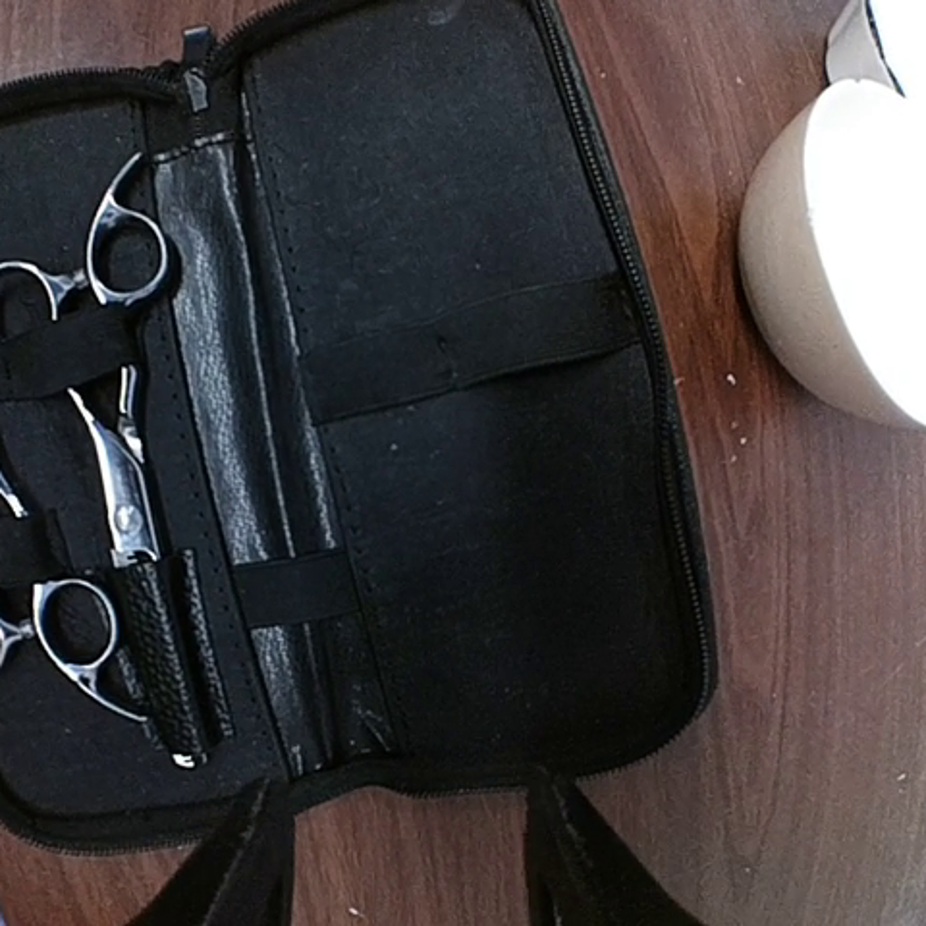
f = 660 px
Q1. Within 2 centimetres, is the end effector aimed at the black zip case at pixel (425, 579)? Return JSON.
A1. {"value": true}

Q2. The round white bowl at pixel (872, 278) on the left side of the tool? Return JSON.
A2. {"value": false}

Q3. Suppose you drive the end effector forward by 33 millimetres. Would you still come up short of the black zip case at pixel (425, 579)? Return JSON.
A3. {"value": true}

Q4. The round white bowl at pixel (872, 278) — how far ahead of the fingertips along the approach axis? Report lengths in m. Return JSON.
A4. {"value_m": 0.091}

